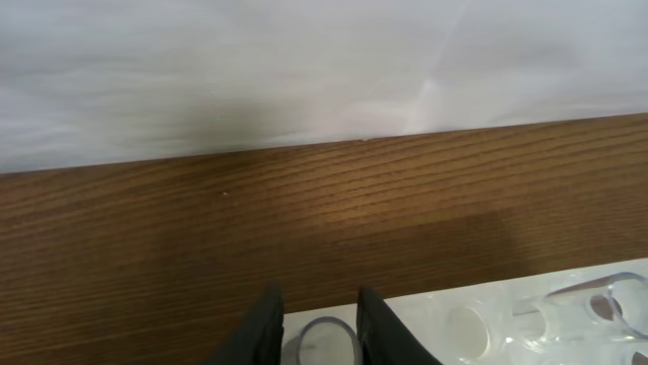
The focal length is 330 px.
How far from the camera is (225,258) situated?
21.8 cm

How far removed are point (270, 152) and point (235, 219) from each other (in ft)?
0.208

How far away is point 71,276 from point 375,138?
0.239m

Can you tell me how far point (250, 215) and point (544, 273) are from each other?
0.684 ft

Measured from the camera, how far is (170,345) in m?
0.190

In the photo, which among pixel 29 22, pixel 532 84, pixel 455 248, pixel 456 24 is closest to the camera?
pixel 29 22

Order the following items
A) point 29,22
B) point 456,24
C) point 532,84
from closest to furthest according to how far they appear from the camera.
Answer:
point 29,22, point 456,24, point 532,84

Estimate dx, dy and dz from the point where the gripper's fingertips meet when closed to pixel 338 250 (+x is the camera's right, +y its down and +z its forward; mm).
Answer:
(14, 10, 128)

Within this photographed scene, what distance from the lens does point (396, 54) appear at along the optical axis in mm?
208

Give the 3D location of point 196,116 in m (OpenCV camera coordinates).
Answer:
(-0.084, -0.047, 0.227)

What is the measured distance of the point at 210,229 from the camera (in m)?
0.228

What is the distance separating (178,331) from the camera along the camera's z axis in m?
0.194

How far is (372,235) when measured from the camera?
232 mm

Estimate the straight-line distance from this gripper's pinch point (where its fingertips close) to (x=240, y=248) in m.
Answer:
0.136

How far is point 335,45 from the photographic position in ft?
0.637

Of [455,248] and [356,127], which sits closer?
[455,248]

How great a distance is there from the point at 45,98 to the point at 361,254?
0.220m

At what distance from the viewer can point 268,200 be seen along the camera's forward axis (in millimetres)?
243

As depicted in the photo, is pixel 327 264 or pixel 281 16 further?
pixel 327 264

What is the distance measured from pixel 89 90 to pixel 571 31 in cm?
30.9

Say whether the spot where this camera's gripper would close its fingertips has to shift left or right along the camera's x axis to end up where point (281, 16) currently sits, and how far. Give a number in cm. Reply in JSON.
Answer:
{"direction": "left", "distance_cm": 1.9}

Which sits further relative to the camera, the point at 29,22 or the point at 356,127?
the point at 356,127

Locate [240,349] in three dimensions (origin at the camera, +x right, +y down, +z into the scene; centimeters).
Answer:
(-1.6, 3.4, 6.6)

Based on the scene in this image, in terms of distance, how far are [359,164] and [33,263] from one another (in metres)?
0.234

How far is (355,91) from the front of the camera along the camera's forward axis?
9.05 inches

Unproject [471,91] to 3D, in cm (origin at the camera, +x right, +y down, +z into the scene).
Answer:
(11.7, -7.0, 25.0)

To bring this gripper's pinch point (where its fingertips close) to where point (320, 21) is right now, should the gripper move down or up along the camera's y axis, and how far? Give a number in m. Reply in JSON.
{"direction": "up", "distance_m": 0.125}
